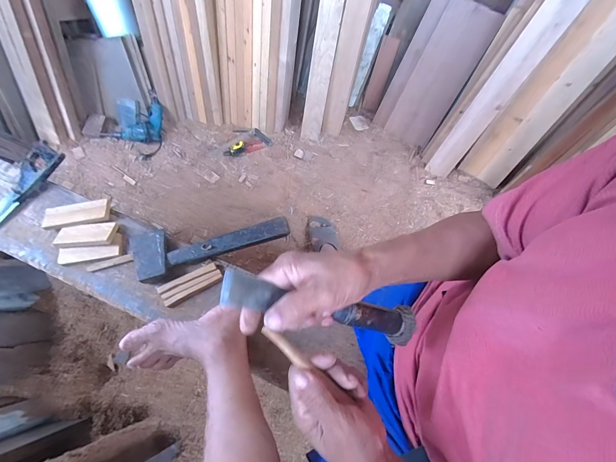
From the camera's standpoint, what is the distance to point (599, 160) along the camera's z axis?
245 millimetres

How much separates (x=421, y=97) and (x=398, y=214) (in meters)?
0.603

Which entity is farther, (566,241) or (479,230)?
(479,230)

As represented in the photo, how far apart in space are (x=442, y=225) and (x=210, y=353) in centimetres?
41.6

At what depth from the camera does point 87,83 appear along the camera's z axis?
1390 mm

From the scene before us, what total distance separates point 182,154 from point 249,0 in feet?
2.287

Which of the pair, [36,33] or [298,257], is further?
[36,33]

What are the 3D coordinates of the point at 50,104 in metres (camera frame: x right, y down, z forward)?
(-1.083, -0.531, 1.307)

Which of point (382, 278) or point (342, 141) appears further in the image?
point (342, 141)

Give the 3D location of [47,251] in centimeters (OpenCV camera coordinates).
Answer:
(-57.7, 4.5, 68.9)

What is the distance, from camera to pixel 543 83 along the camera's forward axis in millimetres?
1128

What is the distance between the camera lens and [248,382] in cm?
51.7

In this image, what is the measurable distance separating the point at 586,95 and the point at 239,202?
137.1 centimetres

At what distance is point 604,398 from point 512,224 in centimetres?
19.3

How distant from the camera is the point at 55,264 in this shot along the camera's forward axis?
677mm

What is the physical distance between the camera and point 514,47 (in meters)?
1.046

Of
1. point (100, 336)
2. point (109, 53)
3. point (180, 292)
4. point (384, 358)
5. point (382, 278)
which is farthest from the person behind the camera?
point (109, 53)

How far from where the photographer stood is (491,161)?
138.4 cm

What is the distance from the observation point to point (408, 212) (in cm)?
136.4

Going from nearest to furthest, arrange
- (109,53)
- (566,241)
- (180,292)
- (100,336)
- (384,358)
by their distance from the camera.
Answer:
(566,241), (384,358), (180,292), (100,336), (109,53)

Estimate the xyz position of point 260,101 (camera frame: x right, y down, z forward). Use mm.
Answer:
(-212, -582, 1400)

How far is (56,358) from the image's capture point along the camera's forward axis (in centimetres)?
101.4

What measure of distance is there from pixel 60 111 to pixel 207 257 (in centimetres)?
123.7
